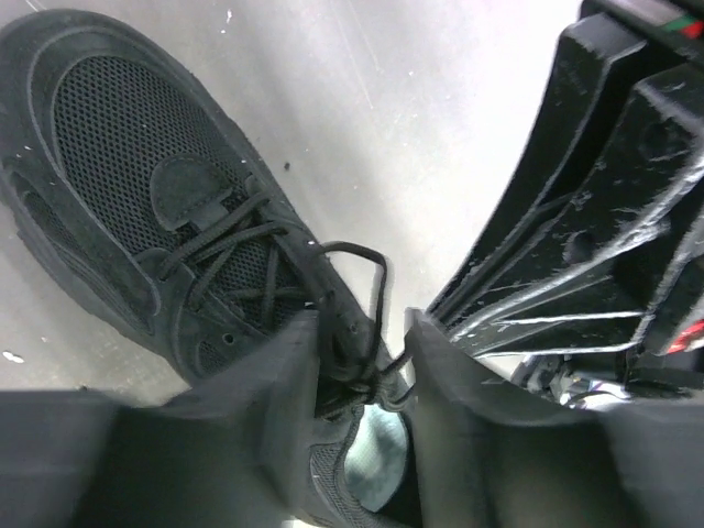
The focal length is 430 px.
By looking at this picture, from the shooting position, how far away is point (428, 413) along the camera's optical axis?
9.8 centimetres

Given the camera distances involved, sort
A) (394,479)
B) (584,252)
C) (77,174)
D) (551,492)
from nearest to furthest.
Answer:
(551,492) < (584,252) < (77,174) < (394,479)

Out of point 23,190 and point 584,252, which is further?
point 23,190

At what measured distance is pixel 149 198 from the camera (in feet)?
0.466

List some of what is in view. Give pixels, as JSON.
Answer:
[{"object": "black mesh low-top shoe", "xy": [121, 143]}]

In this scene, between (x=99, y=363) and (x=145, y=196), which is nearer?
(x=145, y=196)

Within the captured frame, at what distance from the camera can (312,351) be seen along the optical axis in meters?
0.130

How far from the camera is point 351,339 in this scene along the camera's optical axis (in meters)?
0.161

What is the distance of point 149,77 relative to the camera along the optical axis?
0.493 feet

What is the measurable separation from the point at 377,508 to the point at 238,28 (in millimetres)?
273

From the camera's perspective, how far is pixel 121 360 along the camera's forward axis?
20.4 centimetres

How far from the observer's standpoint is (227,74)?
0.229 metres

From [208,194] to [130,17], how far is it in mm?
114

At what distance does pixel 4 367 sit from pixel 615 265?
9.34 inches

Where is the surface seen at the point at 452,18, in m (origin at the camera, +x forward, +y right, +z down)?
(0.342, 0.076, -0.198)

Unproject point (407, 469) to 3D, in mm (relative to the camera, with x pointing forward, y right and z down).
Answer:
(247, 29, 118)

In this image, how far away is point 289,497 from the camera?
95 mm
